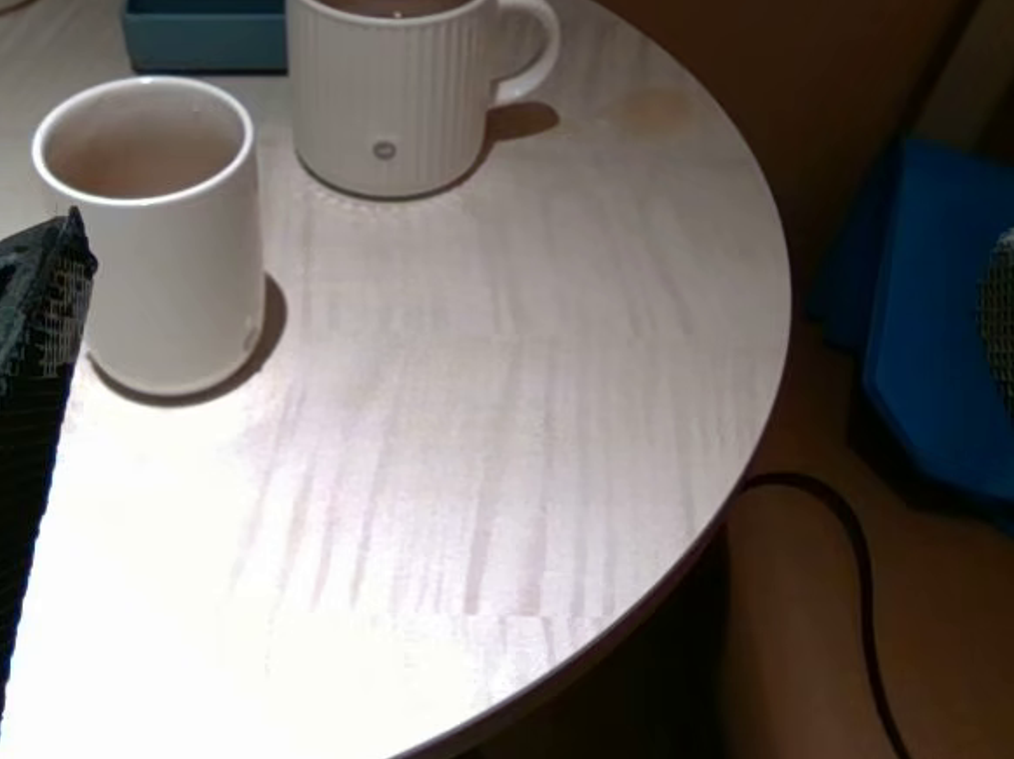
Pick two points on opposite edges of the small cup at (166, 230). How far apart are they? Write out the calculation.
Actual size ≈ 11.4 cm
Edge pixels: (125, 78), (210, 387)
Size in pixels = √((210 − 125)² + (387 − 78)²) = 320 px
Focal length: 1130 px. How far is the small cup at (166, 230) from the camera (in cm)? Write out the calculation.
Depth = focal length × actual size / size in pixels = 1130 × 11.4 / 320 = 40.3 cm
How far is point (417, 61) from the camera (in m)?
0.46
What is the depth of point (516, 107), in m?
0.55
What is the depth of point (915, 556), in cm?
68.4
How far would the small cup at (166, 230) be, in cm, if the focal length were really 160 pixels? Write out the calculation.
Depth = focal length × actual size / size in pixels = 160 × 11.4 / 320 = 5.7 cm
